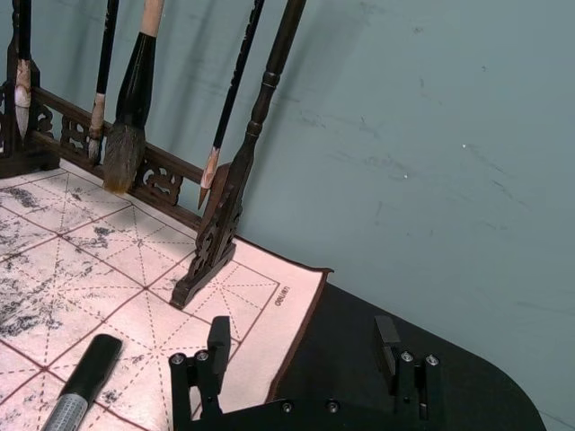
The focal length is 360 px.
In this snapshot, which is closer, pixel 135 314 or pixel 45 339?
pixel 45 339

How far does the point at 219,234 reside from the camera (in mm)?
316

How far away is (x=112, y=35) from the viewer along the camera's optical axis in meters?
0.290

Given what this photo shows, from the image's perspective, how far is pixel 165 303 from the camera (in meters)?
0.307

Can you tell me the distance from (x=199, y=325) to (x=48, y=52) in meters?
0.400

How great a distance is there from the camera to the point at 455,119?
344 mm

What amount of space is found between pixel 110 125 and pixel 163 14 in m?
0.151

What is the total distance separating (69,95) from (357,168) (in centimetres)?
37.9

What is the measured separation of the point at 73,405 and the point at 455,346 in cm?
36.0

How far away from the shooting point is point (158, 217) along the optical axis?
1.365 ft

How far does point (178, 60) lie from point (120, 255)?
22.6 cm

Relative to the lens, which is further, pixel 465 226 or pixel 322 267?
pixel 322 267

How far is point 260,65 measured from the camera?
1.238 ft

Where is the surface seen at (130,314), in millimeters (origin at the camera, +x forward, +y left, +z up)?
(285, 125, -80)

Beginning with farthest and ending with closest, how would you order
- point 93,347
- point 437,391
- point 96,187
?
point 96,187, point 93,347, point 437,391

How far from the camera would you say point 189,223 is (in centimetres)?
33.3

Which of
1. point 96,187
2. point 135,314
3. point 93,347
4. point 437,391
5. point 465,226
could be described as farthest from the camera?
point 96,187

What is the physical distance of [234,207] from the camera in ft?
1.022

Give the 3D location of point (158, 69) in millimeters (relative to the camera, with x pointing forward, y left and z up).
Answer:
(410, 148, 170)

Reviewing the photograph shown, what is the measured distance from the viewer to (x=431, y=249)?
15.38 inches

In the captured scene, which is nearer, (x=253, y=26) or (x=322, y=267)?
(x=253, y=26)

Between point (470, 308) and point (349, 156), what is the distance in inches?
8.70

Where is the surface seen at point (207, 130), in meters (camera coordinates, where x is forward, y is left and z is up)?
(0.419, 0.093, 0.101)
